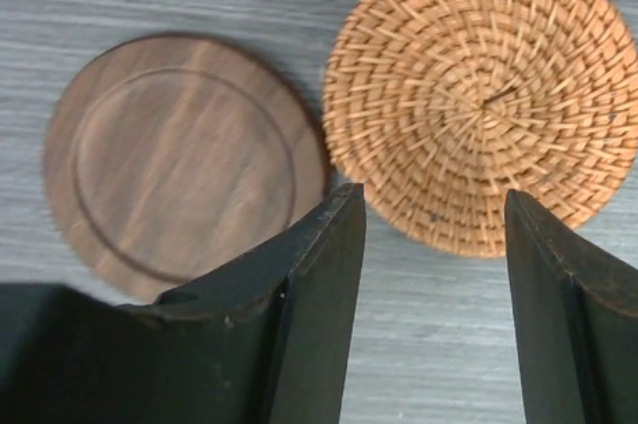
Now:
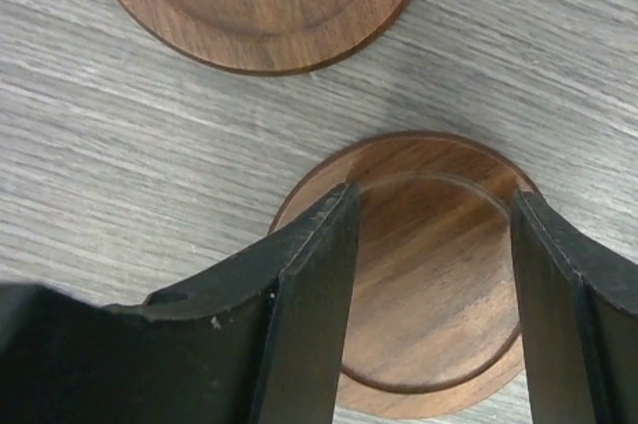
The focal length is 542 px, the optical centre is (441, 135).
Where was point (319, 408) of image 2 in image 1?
on the gripper
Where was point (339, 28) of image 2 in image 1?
out of view
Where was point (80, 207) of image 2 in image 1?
out of view
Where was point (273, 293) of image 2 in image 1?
on the gripper
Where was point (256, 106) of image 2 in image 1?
out of view
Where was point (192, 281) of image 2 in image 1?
on the gripper
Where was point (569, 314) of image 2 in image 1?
on the gripper
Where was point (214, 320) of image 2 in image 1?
on the gripper
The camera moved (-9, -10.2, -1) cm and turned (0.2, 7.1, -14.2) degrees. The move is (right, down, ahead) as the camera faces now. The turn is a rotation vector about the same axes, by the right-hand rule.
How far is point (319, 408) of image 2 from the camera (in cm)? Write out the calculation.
In image 1: it moves with the camera, so can't triangulate
Estimated depth: about 10.1 cm
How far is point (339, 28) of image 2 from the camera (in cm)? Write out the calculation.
In image 1: out of view, so can't triangulate
Estimated depth: about 14.2 cm
